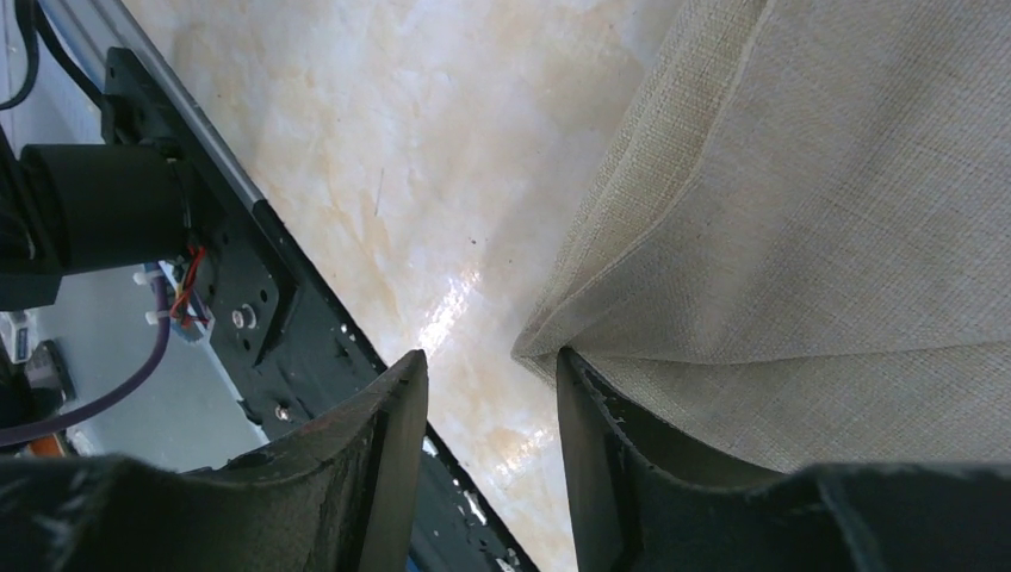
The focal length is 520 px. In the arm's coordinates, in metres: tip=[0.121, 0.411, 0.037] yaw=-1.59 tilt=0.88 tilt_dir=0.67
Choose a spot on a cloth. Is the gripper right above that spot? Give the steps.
Cloth: pixel (777, 286)
Spot straight below the gripper: (530, 343)
Gap right in the picture: about 0.068 m
Gap up in the picture: about 0.027 m
Picture right, in the arm's axes = (cos(yaw), sin(yaw)) = (cos(-1.59), sin(-1.59)) = (-0.019, -1.000)
Picture up, in the arm's axes = (-sin(yaw), cos(yaw)) = (1.000, -0.019)
Move = gap right * picture right + gap up * picture up = 0.068 * (-0.019, -1.000) + 0.027 * (1.000, -0.019) = (0.026, -0.069) m
New position = tip + move = (0.121, 0.411) + (0.026, -0.069) = (0.147, 0.342) m
Length of the move = sqrt(0.026^2 + (-0.069)^2) = 0.074 m
Lined up (within 0.02 m)? 0.074 >= 0.02, so no
